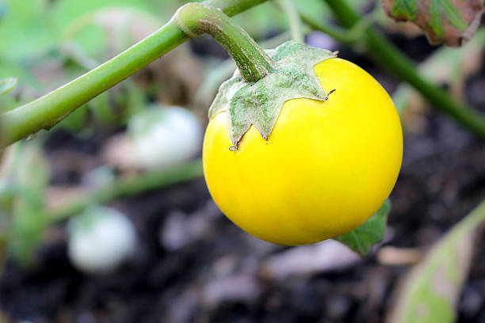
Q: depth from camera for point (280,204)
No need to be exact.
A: 173 mm, roughly.
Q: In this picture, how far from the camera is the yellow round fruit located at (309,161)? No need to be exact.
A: I'd estimate 169 mm.
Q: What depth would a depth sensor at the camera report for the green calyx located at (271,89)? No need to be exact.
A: 179 mm.
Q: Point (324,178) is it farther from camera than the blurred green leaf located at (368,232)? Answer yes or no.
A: no
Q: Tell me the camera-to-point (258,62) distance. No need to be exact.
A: Roughly 181 mm from the viewpoint.
